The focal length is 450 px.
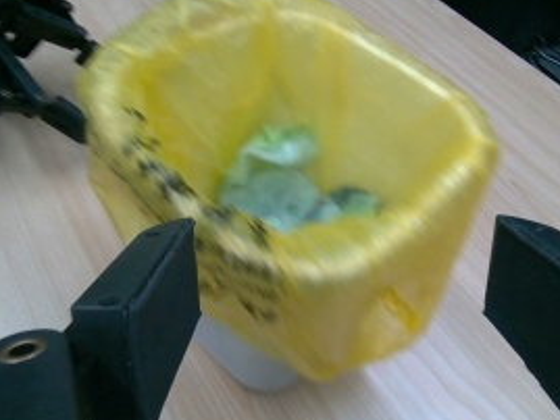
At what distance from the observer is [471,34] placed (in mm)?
541

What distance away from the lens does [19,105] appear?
30.5 cm

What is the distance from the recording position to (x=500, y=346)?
11.54 inches

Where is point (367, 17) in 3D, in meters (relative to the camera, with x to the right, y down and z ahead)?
(0.104, -0.228, 0.534)

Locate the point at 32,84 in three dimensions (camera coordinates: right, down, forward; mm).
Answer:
(-163, -83, 309)

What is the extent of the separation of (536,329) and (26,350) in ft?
0.288

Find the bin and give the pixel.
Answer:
(248,356)

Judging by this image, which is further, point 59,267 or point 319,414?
point 59,267

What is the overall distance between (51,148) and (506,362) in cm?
36.2

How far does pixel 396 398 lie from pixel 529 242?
0.211 metres

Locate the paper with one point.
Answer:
[275,184]

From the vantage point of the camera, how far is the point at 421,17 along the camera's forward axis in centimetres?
55.1

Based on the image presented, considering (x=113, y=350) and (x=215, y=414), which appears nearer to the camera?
(x=113, y=350)

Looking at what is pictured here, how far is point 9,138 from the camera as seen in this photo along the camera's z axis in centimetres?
35.7

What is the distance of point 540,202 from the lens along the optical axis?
0.379 metres

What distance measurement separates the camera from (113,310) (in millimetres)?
66

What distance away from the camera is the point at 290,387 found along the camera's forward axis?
0.264m

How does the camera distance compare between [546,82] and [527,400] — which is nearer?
[527,400]

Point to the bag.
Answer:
(365,177)

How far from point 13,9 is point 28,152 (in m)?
0.099
